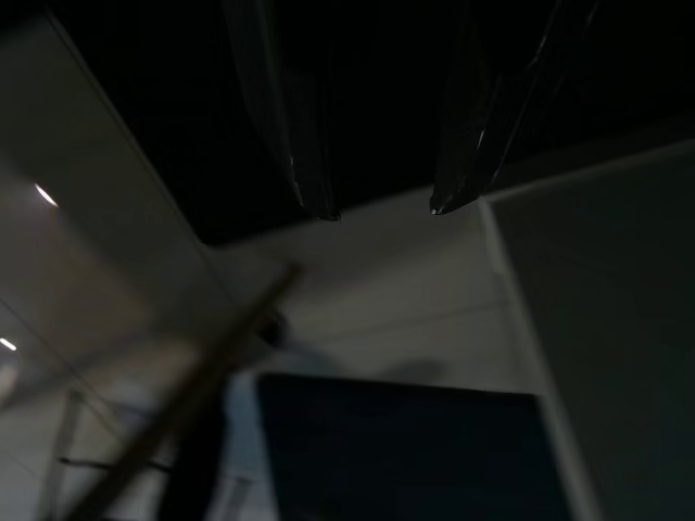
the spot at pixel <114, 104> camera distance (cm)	74.5
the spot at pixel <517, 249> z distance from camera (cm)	55.5
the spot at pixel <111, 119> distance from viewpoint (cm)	76.4
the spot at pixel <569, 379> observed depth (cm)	37.8
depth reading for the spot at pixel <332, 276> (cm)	89.1
